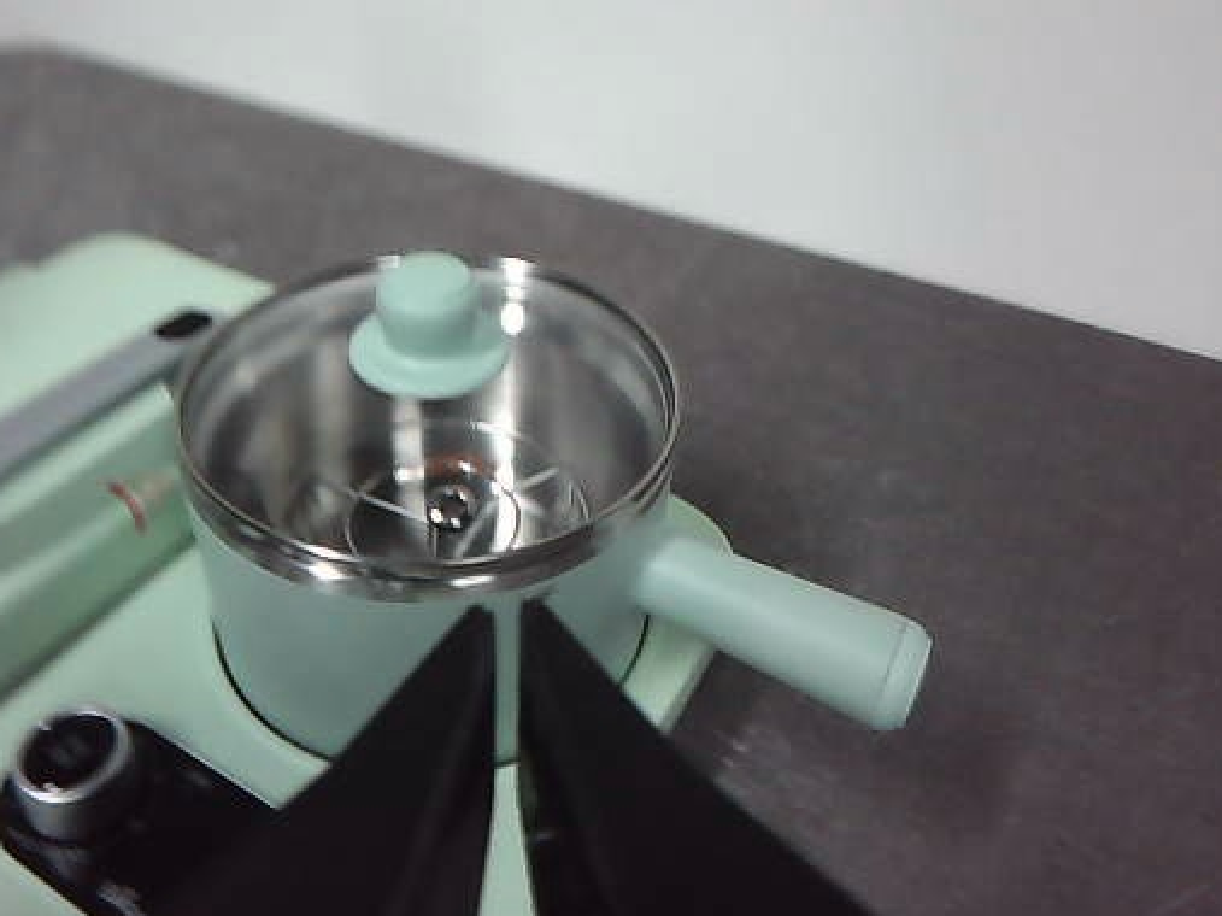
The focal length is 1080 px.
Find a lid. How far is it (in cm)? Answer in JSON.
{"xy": [420, 425], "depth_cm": 40.8}
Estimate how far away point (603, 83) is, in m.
0.751
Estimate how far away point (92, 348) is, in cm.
46.8
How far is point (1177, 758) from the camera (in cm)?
41.0
